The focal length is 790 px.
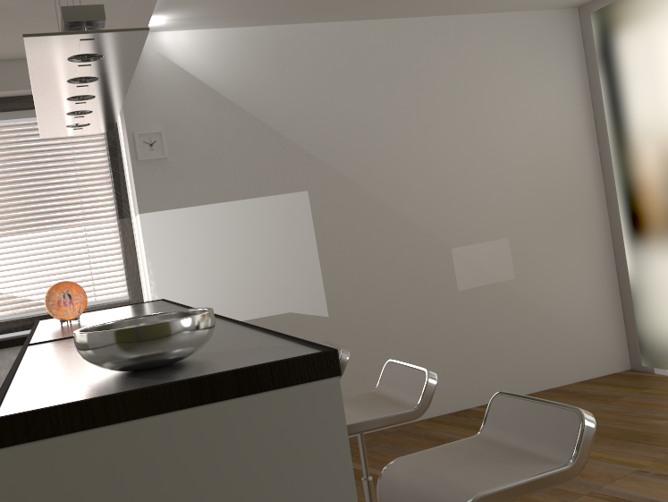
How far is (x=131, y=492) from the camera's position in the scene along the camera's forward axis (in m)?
1.47

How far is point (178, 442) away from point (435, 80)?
14.6 feet

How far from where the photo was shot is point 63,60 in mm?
2334

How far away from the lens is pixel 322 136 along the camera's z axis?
17.2ft

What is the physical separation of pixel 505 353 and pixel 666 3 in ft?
8.44

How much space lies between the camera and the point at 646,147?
5.45 metres

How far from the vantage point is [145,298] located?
526 centimetres

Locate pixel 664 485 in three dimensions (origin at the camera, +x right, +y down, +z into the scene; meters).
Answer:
(1.50, 1.06, 3.63)

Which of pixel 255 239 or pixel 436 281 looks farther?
pixel 436 281

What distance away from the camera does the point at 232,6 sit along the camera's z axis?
15.2 ft

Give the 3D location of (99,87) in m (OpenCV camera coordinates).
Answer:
(-0.82, -0.57, 2.76)

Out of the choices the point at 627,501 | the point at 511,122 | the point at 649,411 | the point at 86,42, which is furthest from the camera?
the point at 511,122

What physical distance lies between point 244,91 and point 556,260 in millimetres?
2571

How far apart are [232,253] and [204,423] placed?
3558mm

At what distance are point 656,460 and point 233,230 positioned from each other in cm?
275

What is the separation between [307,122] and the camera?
5.22m

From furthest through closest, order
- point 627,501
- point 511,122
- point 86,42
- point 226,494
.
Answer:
point 511,122
point 627,501
point 86,42
point 226,494

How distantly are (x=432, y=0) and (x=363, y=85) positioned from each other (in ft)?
2.33

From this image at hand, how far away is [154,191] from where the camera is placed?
489cm

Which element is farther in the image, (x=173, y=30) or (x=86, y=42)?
(x=173, y=30)

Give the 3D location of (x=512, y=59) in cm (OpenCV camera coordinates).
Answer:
(130, -139, 573)

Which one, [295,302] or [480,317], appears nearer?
[295,302]

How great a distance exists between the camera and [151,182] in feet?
16.0
